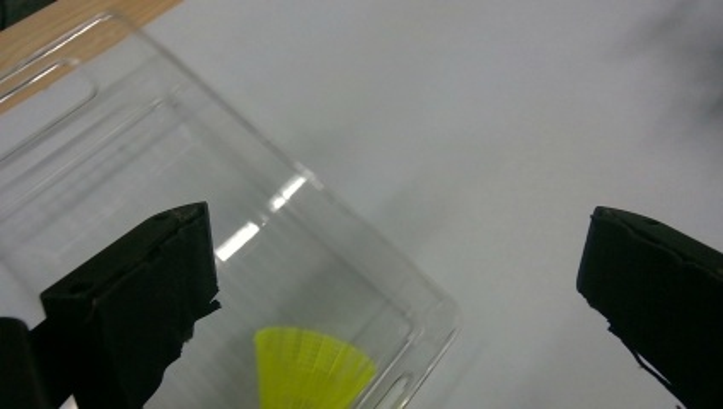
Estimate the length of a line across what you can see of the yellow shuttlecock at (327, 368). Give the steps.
True span ≈ 7.0 cm
Edge pixels: (258, 368), (375, 368)
Span in pixels = 375 - 258 = 117 px
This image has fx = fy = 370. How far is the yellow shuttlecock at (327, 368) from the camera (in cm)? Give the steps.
Distance = focal length * true span / span in pixels = 370 * 7.0 / 117 = 22.1 cm
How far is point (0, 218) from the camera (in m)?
0.24
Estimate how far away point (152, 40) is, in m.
0.29
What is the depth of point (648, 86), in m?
0.32
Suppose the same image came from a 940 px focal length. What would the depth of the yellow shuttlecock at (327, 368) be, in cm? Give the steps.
Distance = focal length * true span / span in pixels = 940 * 7.0 / 117 = 56.2 cm
